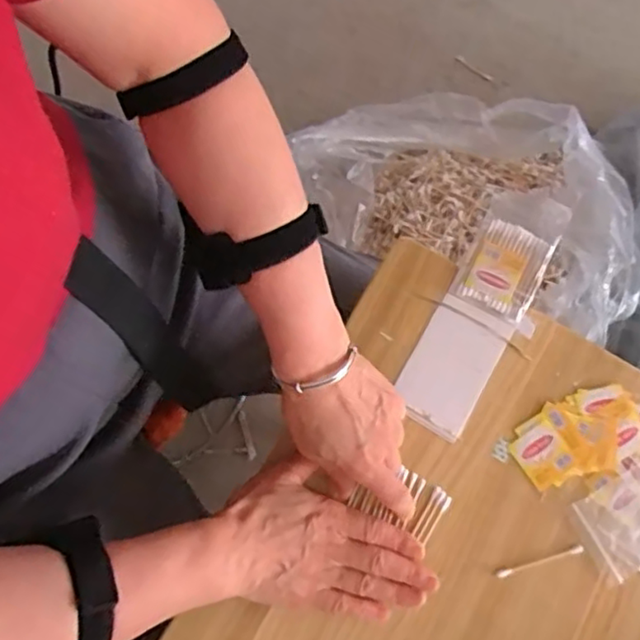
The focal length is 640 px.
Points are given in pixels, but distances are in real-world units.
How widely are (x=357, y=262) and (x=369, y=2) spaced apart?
759 millimetres

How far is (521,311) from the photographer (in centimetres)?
49.9

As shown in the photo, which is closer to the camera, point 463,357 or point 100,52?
point 100,52

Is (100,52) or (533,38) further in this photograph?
(533,38)

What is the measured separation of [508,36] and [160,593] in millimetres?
1141

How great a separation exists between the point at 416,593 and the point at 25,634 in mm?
258

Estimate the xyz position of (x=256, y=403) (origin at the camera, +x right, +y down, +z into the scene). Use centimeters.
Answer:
(-9.5, 12.4, 94.4)

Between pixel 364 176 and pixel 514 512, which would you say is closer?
pixel 514 512

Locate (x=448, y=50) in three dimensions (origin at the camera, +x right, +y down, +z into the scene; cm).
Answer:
(22.7, -47.7, 113.0)

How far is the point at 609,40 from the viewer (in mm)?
1182

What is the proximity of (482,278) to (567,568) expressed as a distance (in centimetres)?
22.6

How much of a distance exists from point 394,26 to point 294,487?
3.071 ft

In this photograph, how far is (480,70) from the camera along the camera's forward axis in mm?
1140

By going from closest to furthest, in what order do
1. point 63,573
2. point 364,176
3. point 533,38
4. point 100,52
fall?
point 100,52, point 63,573, point 364,176, point 533,38

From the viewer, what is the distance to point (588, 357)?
0.49 metres

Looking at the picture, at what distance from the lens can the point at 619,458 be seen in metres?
0.48

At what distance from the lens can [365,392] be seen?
1.421ft

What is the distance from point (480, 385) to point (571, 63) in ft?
2.98

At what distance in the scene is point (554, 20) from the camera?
47.13 inches

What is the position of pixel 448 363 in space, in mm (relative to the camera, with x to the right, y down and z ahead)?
(100, 34, 500)

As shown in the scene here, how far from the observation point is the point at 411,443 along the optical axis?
1.618 ft

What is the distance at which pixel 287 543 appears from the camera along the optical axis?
0.44 metres

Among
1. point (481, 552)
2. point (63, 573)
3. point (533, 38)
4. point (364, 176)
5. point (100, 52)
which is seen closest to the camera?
point (100, 52)
